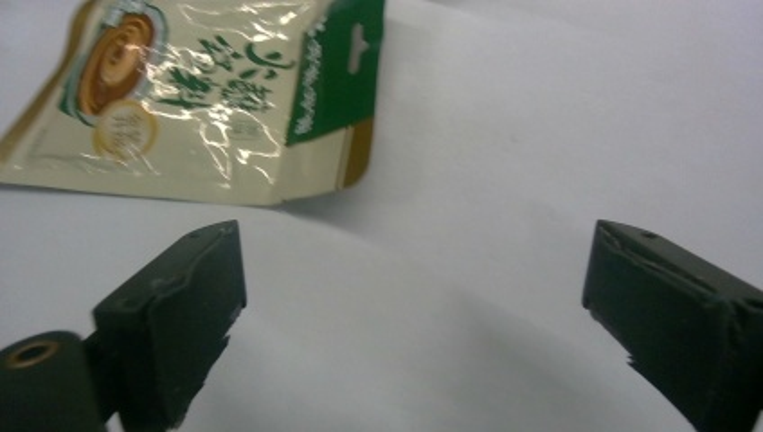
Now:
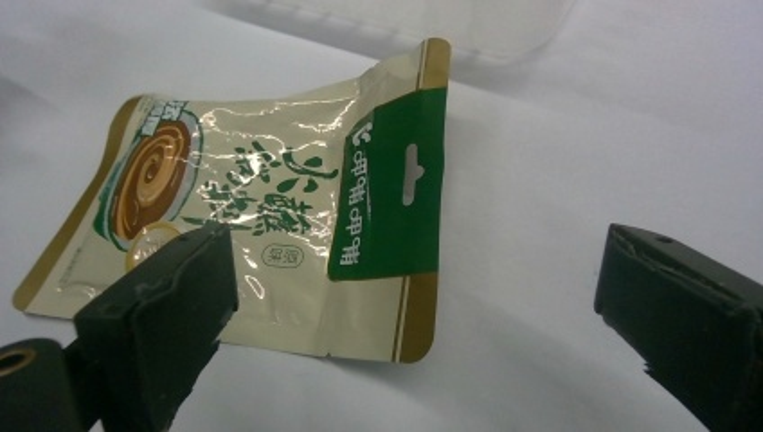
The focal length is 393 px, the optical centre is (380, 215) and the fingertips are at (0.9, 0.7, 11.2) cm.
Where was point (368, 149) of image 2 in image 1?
[321, 38]
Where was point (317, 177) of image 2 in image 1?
[277, 68]
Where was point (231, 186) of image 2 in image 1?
[195, 72]
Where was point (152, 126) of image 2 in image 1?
[116, 18]
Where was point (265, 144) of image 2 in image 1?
[228, 38]
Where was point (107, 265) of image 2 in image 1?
[74, 139]
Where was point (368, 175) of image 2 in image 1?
[321, 59]
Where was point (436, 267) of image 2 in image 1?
[372, 112]
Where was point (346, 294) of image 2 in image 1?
[299, 154]
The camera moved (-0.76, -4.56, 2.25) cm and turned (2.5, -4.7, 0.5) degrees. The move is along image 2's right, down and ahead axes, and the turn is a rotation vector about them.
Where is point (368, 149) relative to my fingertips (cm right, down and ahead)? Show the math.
Match in image 1: (321, 38)
Lens distortion: small
Without the rotation = (321, 38) rotated by (-2.5, 4.7, -0.5) degrees = (353, 60)
Shift in y = 60 − 149 = -89 px
Pixels from centre = 60 − 215 = -155 px
Depth = (focal length × move down − pixels from centre × move ahead) / shift = (393 × (-4.56) − (-155) × 2.25) / (-89) = (-1792.08 − (-348.75)) / (-89) = -1443.33 / (-89) = 16.2 cm
Right of the camera = (x − centre x) × depth / focal length = (368 − 380) × 16.2 / 393 = -0.5 cm
Down from the camera = (y − centre y) × depth / focal length = (149 − 215) × 16.2 / 393 = -2.7 cm
From the fingertips = (right, down, depth) − fingertips = (-0.5, -2.7, 16.2) − (0.9, 0.7, 11.2) = (-1.4, -3.4, 5.0) cm
If I closed now, would that point be between the fingertips? no
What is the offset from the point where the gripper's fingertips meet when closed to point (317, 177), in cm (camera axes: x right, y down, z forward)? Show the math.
Match in image 1: (277, 68)
Lens distortion: small
Without the rotation = (277, 68) rotated by (-2.5, 4.7, -0.5) degrees = (311, 90)
Shift in y = 90 − 177 = -87 px
Pixels from centre = 90 − 215 = -125 px
Depth = (focal length × move down − pixels from centre × move ahead) / shift = (393 × (-4.56) − (-125) × 2.25) / (-87) = (-1792.08 − (-281.25)) / (-87) = -1510.83 / (-87) = 17.4 cm
Right of the camera = (x − centre x) × depth / focal length = (317 − 380) × 17.4 / 393 = -2.8 cm
Down from the camera = (y − centre y) × depth / focal length = (177 − 215) × 17.4 / 393 = -1.7 cm
From the fingertips = (right, down, depth) − fingertips = (-2.8, -1.7, 17.4) − (0.9, 0.7, 11.2) = (-3.7, -2.4, 6.2) cm
If I closed now, would that point be between the fingertips? no
